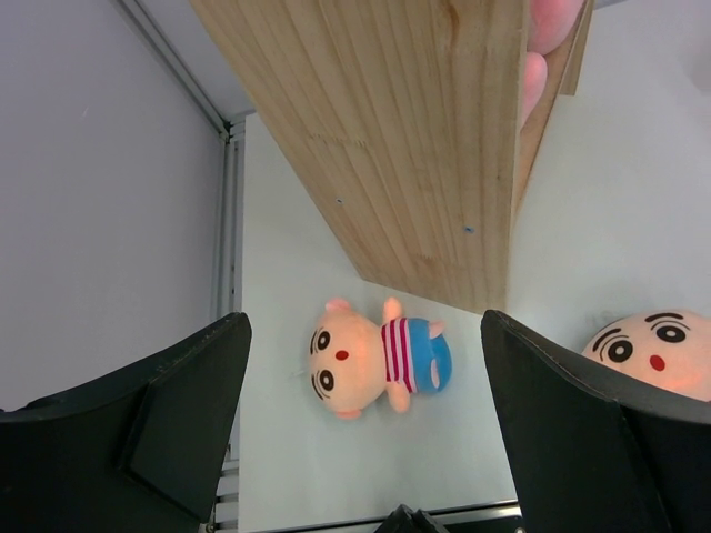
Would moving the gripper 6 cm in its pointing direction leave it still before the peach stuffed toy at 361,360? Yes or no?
Yes

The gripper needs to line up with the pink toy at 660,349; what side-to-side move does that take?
From here, 27.2 cm to the right.

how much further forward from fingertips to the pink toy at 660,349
About 11.7 cm along the axis.

